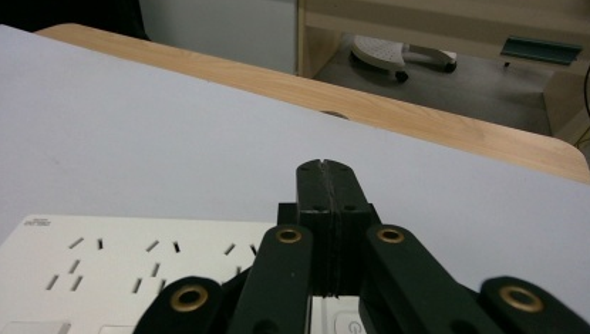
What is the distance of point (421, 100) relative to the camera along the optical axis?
1.540 m

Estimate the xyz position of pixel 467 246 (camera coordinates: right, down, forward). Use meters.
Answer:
(0.114, 0.053, 0.204)

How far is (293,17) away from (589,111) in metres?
1.159

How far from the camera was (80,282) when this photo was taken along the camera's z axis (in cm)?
15.7

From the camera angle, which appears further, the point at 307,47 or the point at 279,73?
the point at 307,47

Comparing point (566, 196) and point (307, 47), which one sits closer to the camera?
point (566, 196)

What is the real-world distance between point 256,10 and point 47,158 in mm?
1308

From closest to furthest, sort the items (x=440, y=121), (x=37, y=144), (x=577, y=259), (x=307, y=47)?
1. (x=577, y=259)
2. (x=37, y=144)
3. (x=440, y=121)
4. (x=307, y=47)

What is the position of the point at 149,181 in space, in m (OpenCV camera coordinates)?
(-0.115, 0.011, 0.244)

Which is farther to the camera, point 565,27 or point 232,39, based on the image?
point 232,39

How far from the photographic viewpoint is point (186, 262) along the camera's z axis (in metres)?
0.166

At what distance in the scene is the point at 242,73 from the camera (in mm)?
425

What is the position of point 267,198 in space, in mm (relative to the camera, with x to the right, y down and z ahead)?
(-20, 24, 233)

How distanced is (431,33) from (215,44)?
100.6 cm

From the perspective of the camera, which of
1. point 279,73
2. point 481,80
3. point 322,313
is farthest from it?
point 481,80

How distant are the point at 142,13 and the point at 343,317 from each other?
187.3cm

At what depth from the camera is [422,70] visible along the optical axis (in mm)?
1773

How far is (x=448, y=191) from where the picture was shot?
24.1cm

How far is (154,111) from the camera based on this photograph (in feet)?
1.041

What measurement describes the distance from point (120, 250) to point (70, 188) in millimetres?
106

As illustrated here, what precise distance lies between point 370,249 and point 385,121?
0.984 ft

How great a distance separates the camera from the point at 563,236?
0.212 metres

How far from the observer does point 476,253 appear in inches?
7.90
